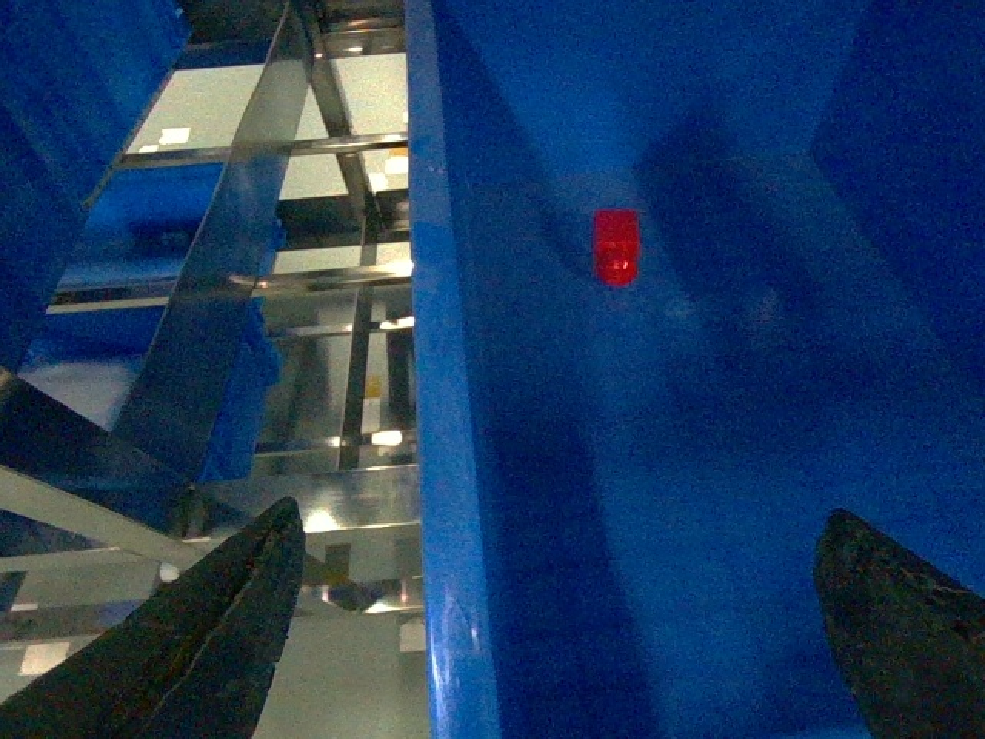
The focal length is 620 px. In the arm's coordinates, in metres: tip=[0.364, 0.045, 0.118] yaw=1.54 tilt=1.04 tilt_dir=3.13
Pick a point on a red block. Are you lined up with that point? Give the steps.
Red block: pixel (614, 247)
Where the gripper would land if it went straight down: (541, 659)
Error right in the picture ≈ 0.058 m
Error up in the picture ≈ 0.281 m
Picture right, in the arm's axes = (cos(yaw), sin(yaw)) = (cos(1.54), sin(1.54)) = (0.031, 1.000)
Picture up, in the arm's axes = (-sin(yaw), cos(yaw)) = (-1.000, 0.031)
Move = error right × picture right + error up × picture up = 0.058 × (0.031, 1.000) + 0.281 × (-1.000, 0.031) = (-0.279, 0.067) m
Target = tip + move = (0.364, 0.045) + (-0.279, 0.067) = (0.085, 0.112) m
Distance to move = √((-0.279)² + 0.067²) = 0.287 m
Lined up (within 0.02 m)? 0.287 ≥ 0.02, so no
